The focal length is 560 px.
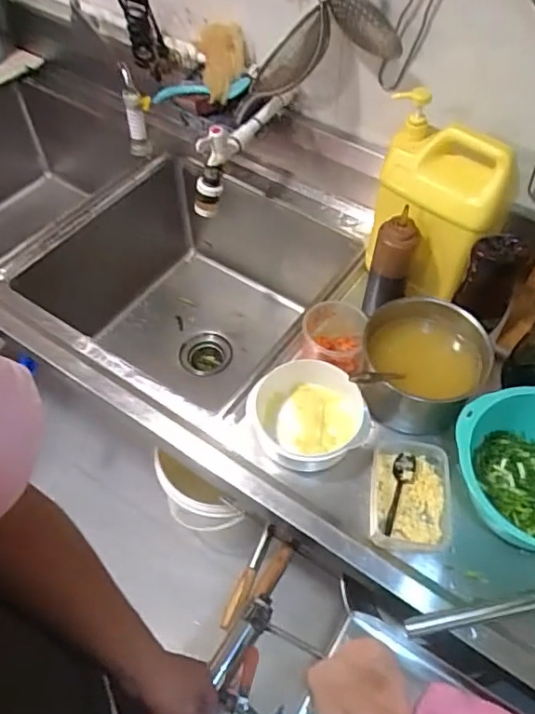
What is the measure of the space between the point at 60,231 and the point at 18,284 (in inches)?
5.11

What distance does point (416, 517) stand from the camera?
72.2 cm

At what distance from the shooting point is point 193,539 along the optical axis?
1.487 metres

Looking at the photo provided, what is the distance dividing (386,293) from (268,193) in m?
0.410

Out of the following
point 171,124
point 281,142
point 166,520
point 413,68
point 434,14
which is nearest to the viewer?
point 434,14

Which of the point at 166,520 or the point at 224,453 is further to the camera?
the point at 166,520

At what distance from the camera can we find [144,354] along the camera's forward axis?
1.242 metres

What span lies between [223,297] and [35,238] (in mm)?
443

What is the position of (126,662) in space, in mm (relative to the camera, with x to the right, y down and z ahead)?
(-137, 298, 557)

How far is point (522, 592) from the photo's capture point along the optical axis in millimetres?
659

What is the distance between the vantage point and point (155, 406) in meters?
0.832

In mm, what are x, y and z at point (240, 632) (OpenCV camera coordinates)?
(-35, 370, 758)

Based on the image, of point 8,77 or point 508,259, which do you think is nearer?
point 508,259

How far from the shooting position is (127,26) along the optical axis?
3.781ft

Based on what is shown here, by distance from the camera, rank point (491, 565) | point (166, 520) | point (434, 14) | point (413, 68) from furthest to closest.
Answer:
point (166, 520)
point (413, 68)
point (434, 14)
point (491, 565)

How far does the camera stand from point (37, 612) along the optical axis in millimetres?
463

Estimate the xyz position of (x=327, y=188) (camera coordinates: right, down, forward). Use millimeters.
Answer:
(123, -345, 1126)

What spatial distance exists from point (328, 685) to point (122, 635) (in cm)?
26.3

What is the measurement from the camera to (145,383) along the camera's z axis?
2.857ft

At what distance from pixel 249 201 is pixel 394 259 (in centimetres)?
45.8

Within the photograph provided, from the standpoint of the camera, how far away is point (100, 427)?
64.07 inches

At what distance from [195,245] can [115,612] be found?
1033mm

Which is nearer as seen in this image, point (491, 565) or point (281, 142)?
point (491, 565)
